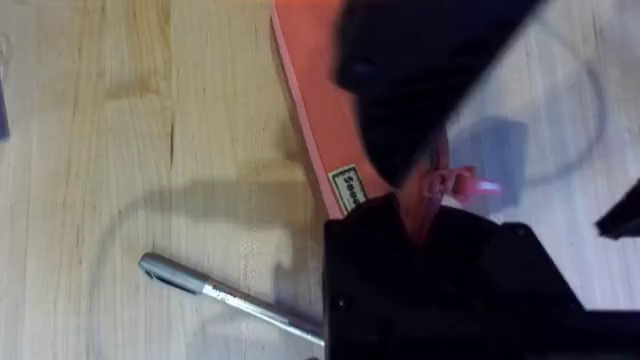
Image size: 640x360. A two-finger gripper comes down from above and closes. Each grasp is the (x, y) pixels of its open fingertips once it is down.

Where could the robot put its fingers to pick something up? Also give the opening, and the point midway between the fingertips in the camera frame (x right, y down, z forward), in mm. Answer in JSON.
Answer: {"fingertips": [[183, 309], [209, 258]], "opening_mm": 36, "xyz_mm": [-80, 67, 242]}

